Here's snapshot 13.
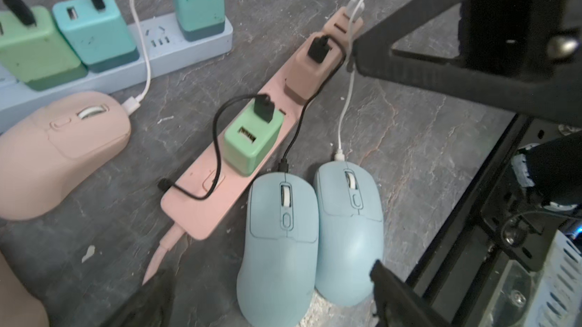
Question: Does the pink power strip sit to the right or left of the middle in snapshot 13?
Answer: left

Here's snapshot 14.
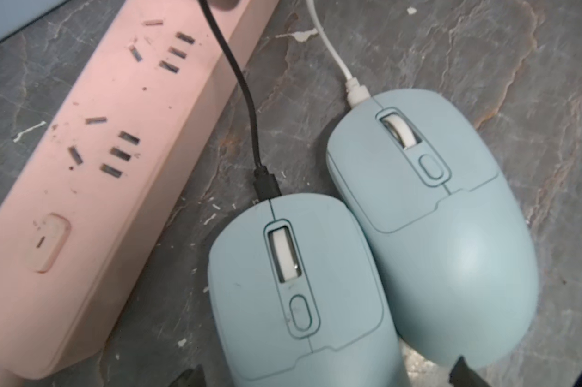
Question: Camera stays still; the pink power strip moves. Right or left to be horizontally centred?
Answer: right

